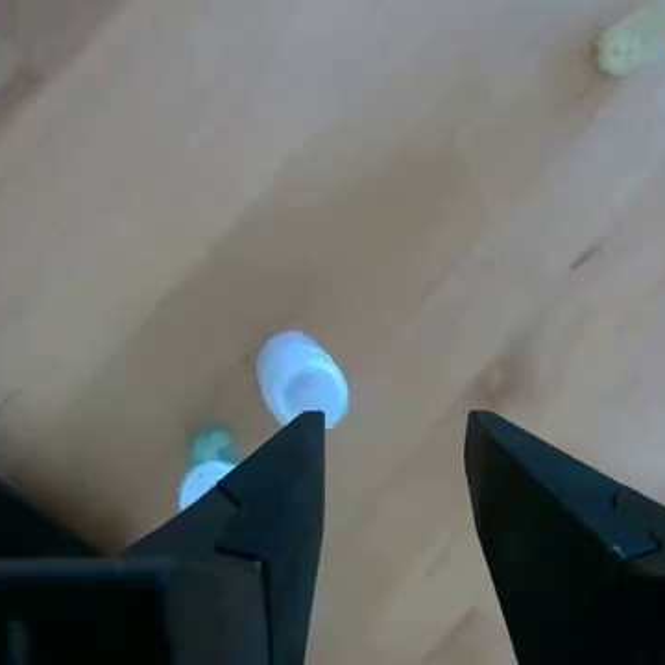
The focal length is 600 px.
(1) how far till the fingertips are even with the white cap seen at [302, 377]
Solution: 12.3 centimetres.
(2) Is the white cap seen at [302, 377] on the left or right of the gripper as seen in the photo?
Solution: Left.
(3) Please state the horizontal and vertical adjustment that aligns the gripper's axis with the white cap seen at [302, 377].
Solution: 2.5 centimetres left, 4.1 centimetres down.
